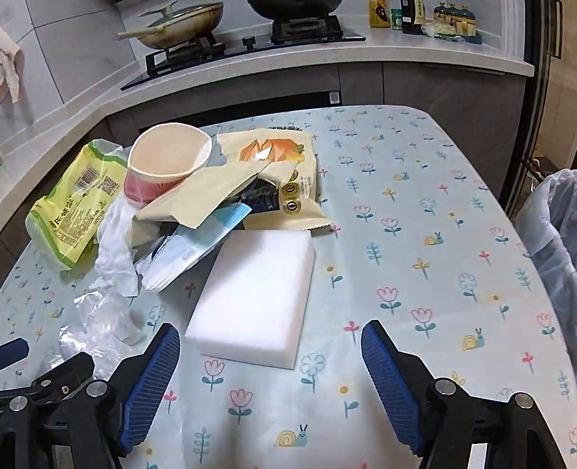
Between the white block at <254, 294> and the stove at <240, 48>, which is nearer the lens?
The white block
Estimate the distance that separates the white block at <254, 294> and point <278, 327>. (Unit: m)
0.030 m
Depth reading at point <138, 75>? (Unit: m)
0.964 m
Along the camera's depth axis, how much farther is point <323, 173> than point <180, 251>? (Unit: m)
0.153 m
What's the distance from my viewpoint to point <50, 248>? (Unit: m)
0.249 m
Does point <320, 11> or point <278, 327> sit farther from the camera?
Point <320, 11>
